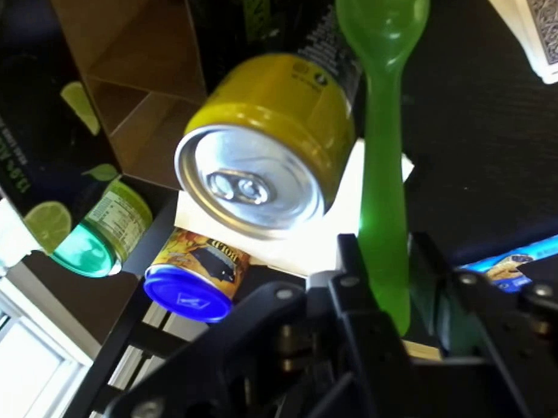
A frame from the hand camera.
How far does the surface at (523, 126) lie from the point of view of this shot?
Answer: Maybe 0.251 m.
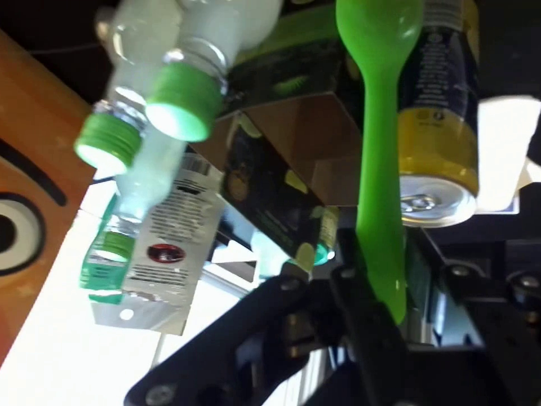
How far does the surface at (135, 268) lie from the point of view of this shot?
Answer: Maybe 0.420 m.
